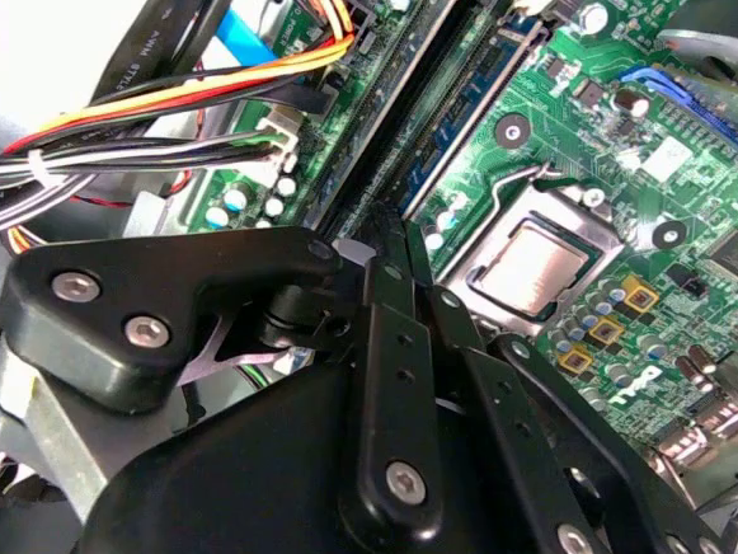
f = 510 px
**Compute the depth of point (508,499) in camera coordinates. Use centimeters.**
roughly 7.5 centimeters

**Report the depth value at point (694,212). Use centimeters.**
roughly 18.4 centimeters

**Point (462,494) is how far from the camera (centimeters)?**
roughly 7.8 centimeters

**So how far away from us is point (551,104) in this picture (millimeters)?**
roughly 163 millimeters

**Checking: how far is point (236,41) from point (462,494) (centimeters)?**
roughly 10.7 centimeters

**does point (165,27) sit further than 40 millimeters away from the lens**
yes

